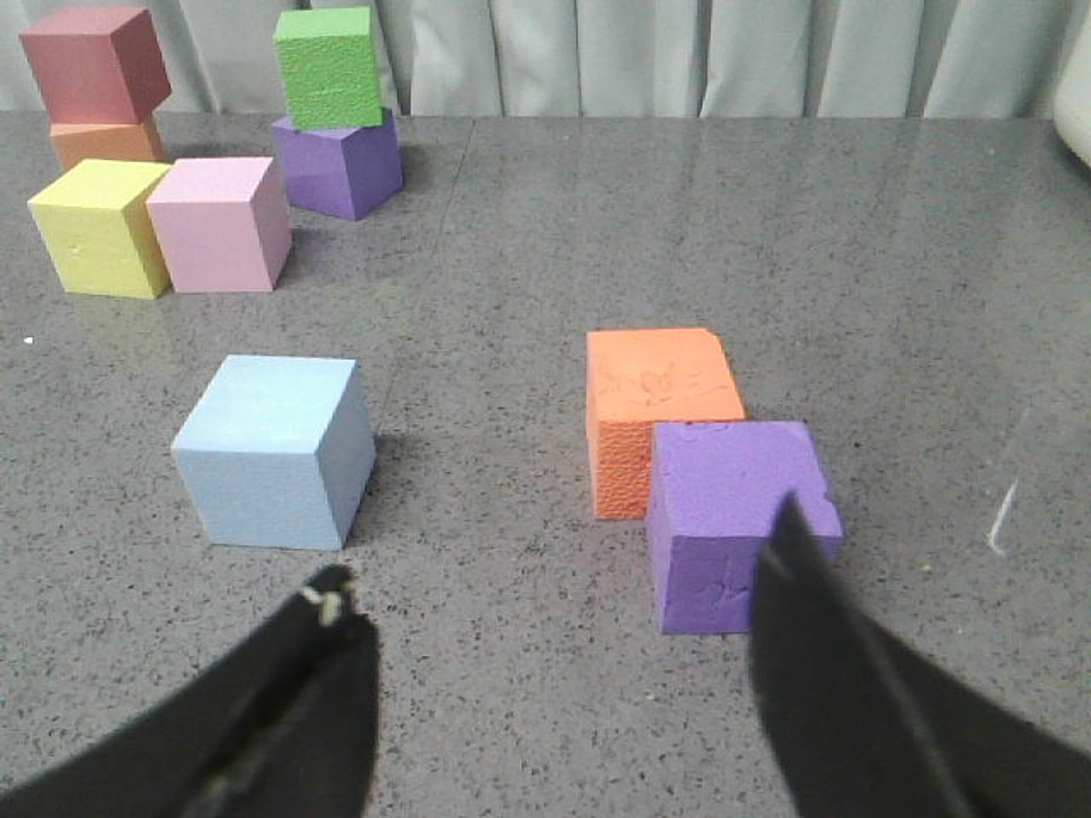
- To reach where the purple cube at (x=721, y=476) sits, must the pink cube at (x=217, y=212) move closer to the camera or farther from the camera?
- closer
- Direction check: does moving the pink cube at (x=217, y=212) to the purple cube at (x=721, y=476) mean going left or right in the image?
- right
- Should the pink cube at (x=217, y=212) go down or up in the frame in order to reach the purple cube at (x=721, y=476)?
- down
